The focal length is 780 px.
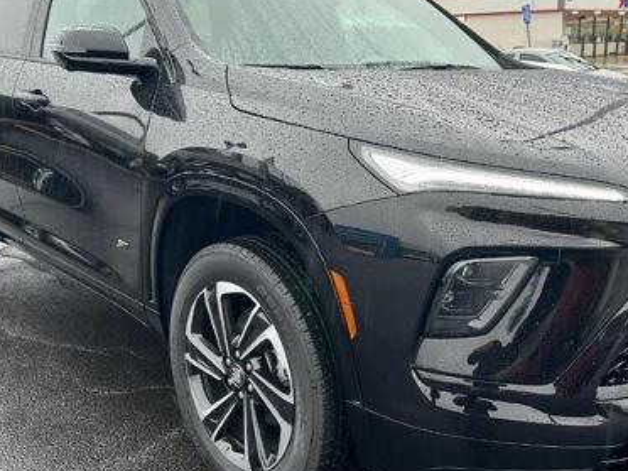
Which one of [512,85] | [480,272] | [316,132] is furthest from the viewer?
[512,85]

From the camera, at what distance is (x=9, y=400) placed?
3.29 meters

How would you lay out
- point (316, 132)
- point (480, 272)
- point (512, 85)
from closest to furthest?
point (480, 272), point (316, 132), point (512, 85)

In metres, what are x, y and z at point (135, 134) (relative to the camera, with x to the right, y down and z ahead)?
(-0.61, -0.35, 2.72)

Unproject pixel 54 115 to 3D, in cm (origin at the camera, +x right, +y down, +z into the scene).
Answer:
(-104, -48, 318)

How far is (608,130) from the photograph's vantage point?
209 cm

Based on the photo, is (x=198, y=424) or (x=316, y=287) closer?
(x=316, y=287)

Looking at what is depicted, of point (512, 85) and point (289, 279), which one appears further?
point (512, 85)

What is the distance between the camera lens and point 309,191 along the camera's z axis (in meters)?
2.05

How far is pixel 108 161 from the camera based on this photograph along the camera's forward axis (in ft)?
9.38

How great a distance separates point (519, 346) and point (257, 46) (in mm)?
1513

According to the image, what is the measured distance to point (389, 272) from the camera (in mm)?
1878

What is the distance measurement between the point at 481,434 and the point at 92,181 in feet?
5.98

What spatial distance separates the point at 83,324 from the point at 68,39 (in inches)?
76.0

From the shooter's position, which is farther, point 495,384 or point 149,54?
point 149,54

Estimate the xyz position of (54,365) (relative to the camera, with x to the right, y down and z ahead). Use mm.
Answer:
(-1172, 589, 3619)

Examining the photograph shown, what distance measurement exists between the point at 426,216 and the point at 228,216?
86cm

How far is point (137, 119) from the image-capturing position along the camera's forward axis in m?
2.72

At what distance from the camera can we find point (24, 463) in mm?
2804

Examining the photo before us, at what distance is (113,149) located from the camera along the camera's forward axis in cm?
282

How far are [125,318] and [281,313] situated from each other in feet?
7.30

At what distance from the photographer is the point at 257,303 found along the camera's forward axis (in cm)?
228

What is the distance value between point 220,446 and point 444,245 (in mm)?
1186
